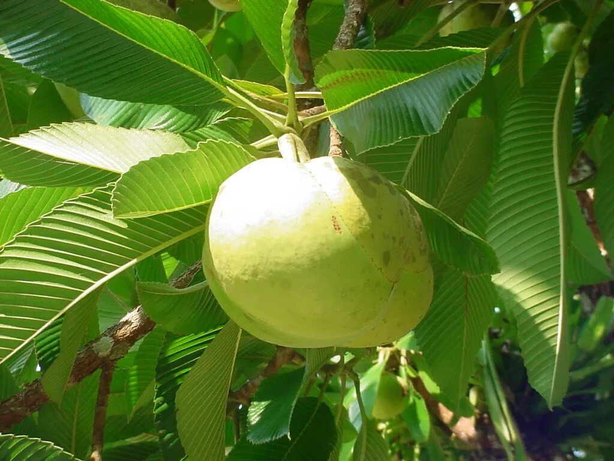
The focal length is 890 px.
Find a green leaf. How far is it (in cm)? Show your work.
Position in the image: (535, 223)
Opposite edges: (535, 75), (550, 405)
Span in the image = sqrt((550 - 535)^2 + (405 - 75)^2) = 330 px
Real span ≈ 22.4 cm
Depth = focal length * real span / span in the image = 890 * 22.4 / 330 = 60.4 cm
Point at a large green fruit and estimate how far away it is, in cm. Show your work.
Position in the image: (315, 253)
Opposite edges: (206, 229), (429, 279)
Span in the image = sqrt((429 - 206)^2 + (279 - 229)^2) = 229 px
Real span ≈ 11.1 cm
Depth = focal length * real span / span in the image = 890 * 11.1 / 229 = 43.1 cm
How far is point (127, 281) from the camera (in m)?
0.824
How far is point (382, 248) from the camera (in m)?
0.436
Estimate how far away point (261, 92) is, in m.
0.533
